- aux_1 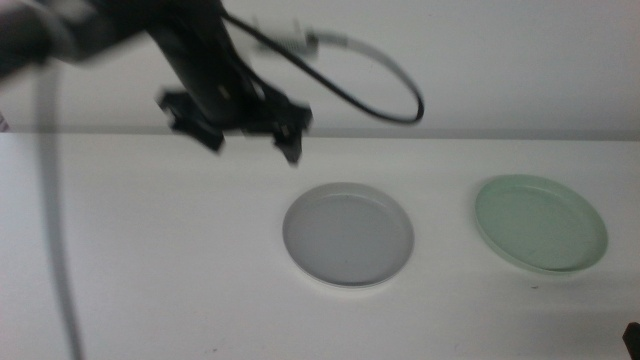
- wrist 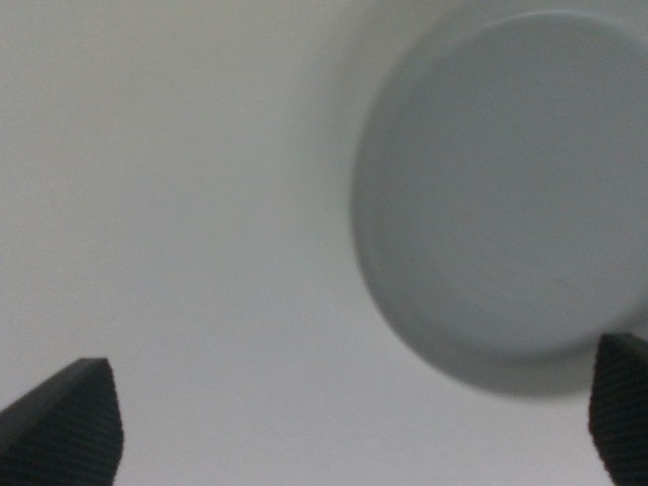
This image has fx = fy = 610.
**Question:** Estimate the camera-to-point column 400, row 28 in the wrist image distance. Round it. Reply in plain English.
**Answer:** It's about 11 in away.

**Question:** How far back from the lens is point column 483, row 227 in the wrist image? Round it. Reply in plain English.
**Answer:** That's 11 in.

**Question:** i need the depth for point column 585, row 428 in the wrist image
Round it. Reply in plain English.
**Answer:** It's roughly 12 in from the lens.

